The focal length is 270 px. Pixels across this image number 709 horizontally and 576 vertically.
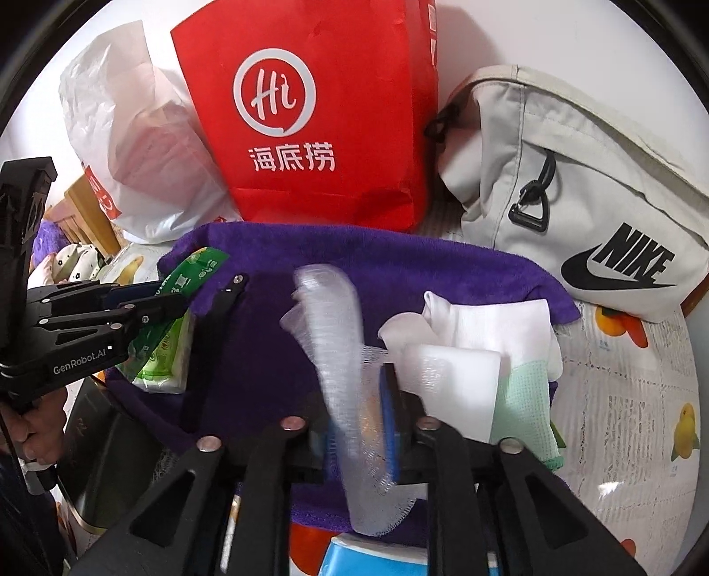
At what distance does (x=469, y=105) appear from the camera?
17.3 centimetres

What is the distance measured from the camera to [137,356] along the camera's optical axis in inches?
5.39

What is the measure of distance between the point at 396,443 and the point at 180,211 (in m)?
0.346

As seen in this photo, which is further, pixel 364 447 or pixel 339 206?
pixel 339 206

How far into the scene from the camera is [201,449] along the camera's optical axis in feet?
0.199

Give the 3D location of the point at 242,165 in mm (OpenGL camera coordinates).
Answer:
(-125, 144, -243)

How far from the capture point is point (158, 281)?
171 millimetres

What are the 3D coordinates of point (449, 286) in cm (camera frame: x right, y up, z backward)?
(7.2, 1.2, -21.2)

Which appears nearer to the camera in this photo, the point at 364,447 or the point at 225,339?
the point at 364,447

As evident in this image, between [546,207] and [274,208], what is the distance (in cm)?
26.4

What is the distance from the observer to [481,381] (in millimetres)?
113

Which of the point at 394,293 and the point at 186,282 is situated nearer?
the point at 186,282

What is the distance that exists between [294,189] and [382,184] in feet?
0.299

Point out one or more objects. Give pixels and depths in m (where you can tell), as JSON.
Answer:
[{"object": "green tissue pack", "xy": [164, 368], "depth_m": 0.170}, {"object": "white sponge", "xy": [457, 381], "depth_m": 0.116}, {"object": "black clip", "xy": [222, 306], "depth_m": 0.232}, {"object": "grey Nike bag", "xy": [576, 177], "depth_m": 0.135}, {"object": "white mesh pouch", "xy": [333, 319]}, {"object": "purple towel", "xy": [266, 337], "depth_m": 0.209}]

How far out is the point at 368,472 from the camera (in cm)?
9.9

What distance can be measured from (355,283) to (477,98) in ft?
0.609

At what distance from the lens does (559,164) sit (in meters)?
0.139

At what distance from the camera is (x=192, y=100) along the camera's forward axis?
0.187m
